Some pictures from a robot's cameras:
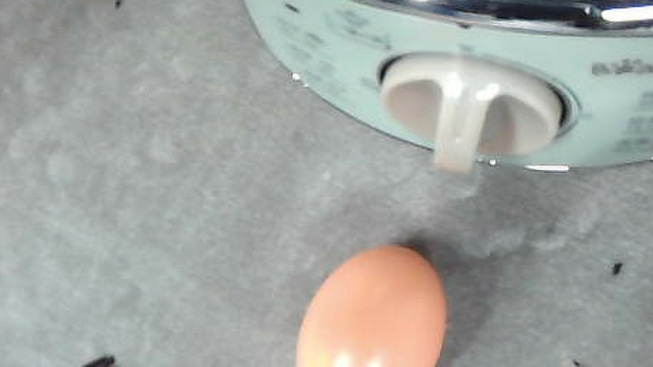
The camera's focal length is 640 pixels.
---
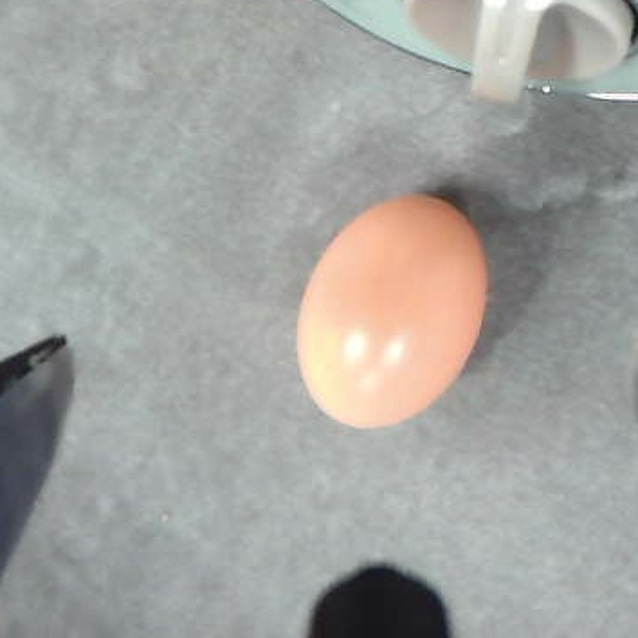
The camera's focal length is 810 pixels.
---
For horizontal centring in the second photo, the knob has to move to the left.
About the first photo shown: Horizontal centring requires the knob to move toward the left.
